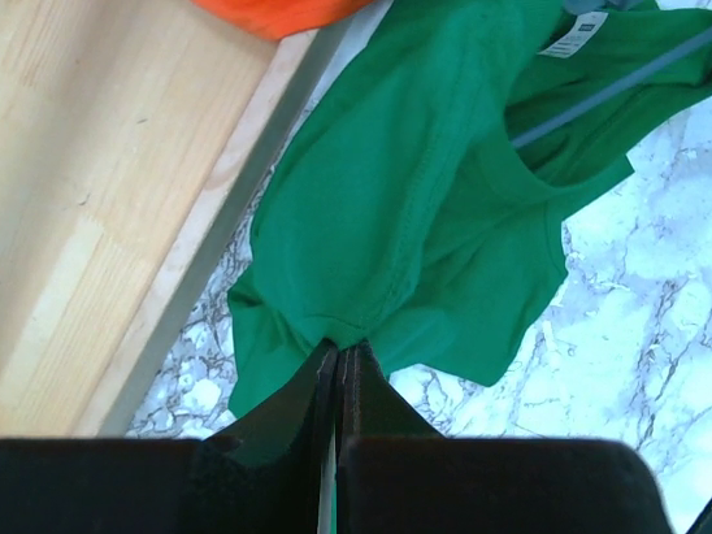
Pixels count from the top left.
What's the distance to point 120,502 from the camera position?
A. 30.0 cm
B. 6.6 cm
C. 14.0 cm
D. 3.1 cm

D. 3.1 cm

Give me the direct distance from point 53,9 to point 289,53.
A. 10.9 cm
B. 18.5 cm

B. 18.5 cm

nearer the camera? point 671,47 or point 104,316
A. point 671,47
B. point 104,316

A. point 671,47

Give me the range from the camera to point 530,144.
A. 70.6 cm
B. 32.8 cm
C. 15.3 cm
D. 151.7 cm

B. 32.8 cm

